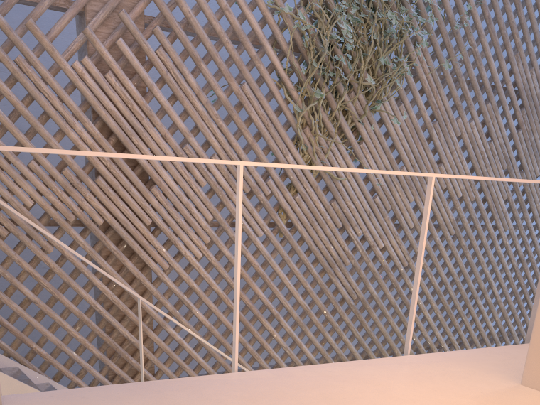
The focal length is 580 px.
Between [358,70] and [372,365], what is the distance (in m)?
2.07

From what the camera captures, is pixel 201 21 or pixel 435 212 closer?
pixel 435 212

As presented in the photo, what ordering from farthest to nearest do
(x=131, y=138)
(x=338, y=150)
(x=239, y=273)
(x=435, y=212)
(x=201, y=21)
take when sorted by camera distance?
(x=201, y=21) → (x=435, y=212) → (x=338, y=150) → (x=131, y=138) → (x=239, y=273)

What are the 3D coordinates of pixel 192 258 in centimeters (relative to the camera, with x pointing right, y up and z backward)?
(-36, -25, -290)

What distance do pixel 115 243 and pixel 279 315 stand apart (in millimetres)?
952

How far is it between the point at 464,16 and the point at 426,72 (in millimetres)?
362

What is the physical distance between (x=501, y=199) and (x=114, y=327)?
270 cm

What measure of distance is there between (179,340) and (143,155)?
167cm

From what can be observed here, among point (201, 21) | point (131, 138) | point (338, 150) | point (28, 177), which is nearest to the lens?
point (28, 177)

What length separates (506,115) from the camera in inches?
162

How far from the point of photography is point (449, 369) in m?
1.57

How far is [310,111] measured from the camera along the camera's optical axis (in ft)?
10.8

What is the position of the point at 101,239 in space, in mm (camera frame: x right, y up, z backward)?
(-726, -144, -2649)

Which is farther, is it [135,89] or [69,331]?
[135,89]

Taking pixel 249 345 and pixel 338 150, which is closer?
pixel 249 345

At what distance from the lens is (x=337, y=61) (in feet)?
11.1

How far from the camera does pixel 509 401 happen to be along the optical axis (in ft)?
4.28

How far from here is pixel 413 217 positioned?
12.2 feet

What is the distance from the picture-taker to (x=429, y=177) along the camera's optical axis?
5.70ft

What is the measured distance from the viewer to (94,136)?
2650 millimetres

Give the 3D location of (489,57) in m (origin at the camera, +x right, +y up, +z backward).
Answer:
(1.23, 0.74, -3.97)

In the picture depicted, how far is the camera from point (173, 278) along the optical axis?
442cm

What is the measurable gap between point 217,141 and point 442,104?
4.77ft
